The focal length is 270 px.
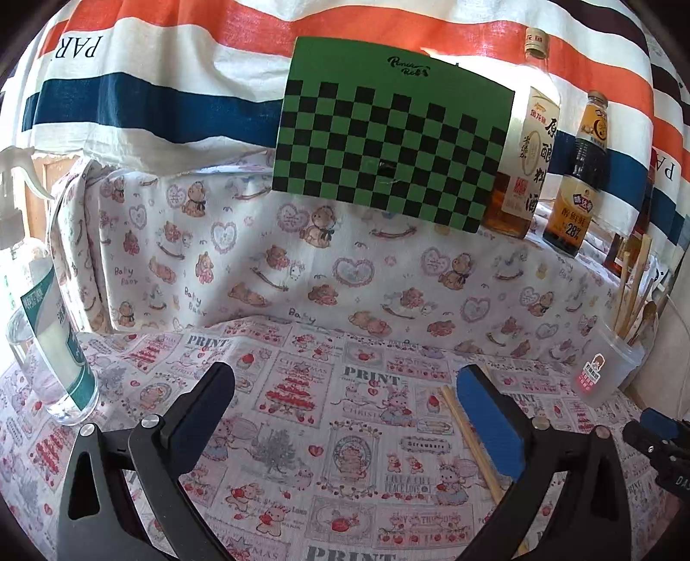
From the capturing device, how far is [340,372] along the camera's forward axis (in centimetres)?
23.8

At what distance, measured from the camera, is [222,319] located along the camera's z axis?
282 millimetres

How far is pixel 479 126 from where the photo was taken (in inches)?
6.06

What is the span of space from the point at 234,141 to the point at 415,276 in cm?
23.9

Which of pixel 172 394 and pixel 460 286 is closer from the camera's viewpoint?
pixel 172 394

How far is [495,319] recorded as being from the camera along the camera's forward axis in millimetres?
262

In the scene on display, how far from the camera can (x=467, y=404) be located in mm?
96

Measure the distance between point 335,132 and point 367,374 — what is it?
21.0 cm

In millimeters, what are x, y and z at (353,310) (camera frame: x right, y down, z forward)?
(10, 23, 270)

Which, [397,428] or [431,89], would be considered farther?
[397,428]

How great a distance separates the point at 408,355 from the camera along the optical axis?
27.5 cm

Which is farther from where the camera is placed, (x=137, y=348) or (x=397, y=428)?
(x=137, y=348)

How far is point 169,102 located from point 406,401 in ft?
1.270

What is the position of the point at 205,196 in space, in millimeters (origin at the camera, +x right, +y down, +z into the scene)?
(-135, -89, 223)

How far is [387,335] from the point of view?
289 millimetres

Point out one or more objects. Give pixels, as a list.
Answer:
- clear spray bottle (43, 328)

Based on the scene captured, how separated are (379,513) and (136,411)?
20.1 centimetres

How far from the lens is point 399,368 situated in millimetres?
256
